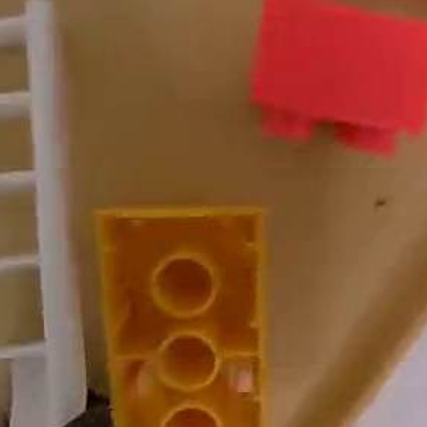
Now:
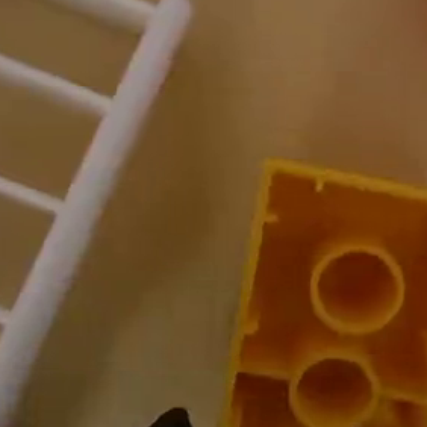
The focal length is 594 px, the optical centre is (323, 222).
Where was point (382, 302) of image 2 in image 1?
[207, 293]
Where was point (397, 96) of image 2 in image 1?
[222, 145]
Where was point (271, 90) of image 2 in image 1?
[130, 147]
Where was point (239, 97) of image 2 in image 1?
[107, 154]
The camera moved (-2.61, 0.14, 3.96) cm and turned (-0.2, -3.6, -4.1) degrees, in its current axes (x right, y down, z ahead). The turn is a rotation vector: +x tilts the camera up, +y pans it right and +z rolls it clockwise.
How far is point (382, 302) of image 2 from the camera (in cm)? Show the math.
In image 1: (207, 293)
Lens distortion: small
Corrected for the turn = (207, 293) rotated by (0.2, 3.6, 4.1) degrees = (241, 283)
Disparity in x = 241 - 382 = -141 px
Pixels from centre = 241 - 323 = -82 px
Depth = (focal length * move right - pixels from centre * move ahead) / disparity = (594 * (-2.61) - (-82) * 3.96) / (-141) = (-1550.34 - (-324.72)) / (-141) = -1225.62 / (-141) = 8.7 cm
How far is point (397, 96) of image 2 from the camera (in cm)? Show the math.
In image 1: (222, 145)
Lens distortion: small
Corrected for the turn = (222, 145) rotated by (0.2, 3.6, 4.1) degrees = (266, 138)
Disparity in x = 266 - 397 = -131 px
Pixels from centre = 266 - 323 = -57 px
Depth = (focal length * move right - pixels from centre * move ahead) / disparity = (594 * (-2.61) - (-57) * 3.96) / (-131) = (-1550.34 - (-225.72)) / (-131) = -1324.62 / (-131) = 10.1 cm
